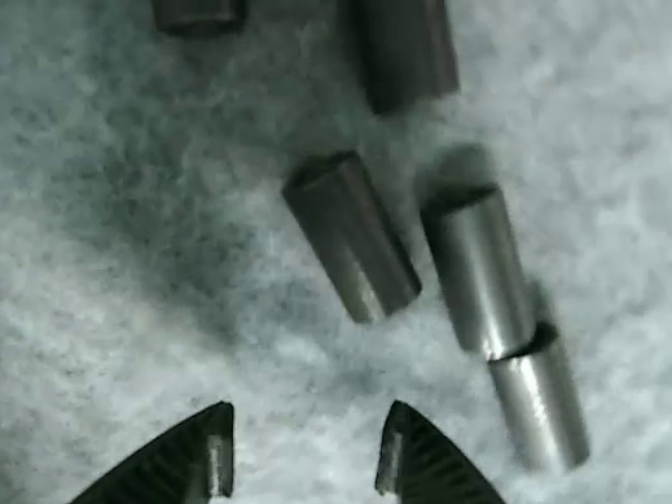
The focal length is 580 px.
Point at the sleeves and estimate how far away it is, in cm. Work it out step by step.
Pixel: (351, 253)
Edges: (312, 157), (390, 313)
Size in pixels = √((390 - 312)² + (313 - 157)²) = 174 px
Real size ≈ 3.8 cm
Depth = focal length × real size / size in pixels = 580 × 3.8 / 174 = 12.7 cm
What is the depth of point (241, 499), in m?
0.155
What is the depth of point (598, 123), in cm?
12.9
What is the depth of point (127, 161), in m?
0.125
